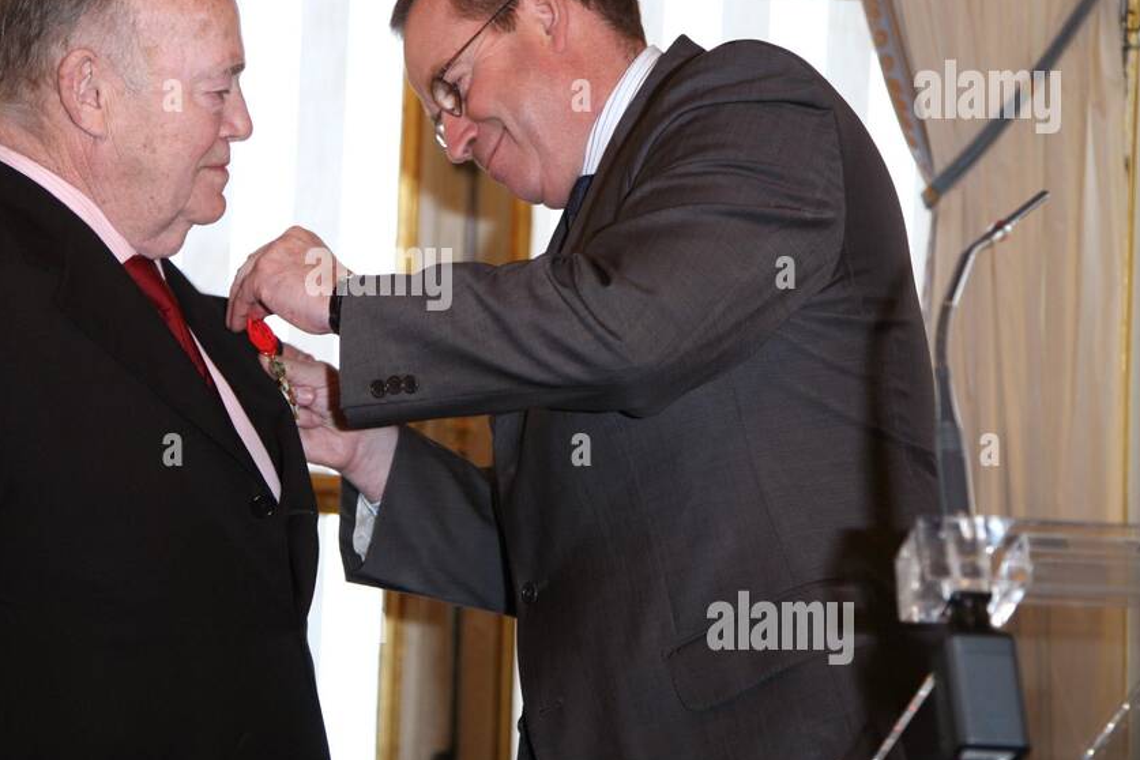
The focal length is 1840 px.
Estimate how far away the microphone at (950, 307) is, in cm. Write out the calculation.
Opposite edges: (1034, 193), (953, 513)
Actual size across the view: about 28.9 cm
Size in the image = sqrt((1034 - 953)^2 + (513 - 193)^2) = 330 px
Distance from the camera = focal length * actual size / size in the image = 1840 * 28.9 / 330 = 161.1 cm
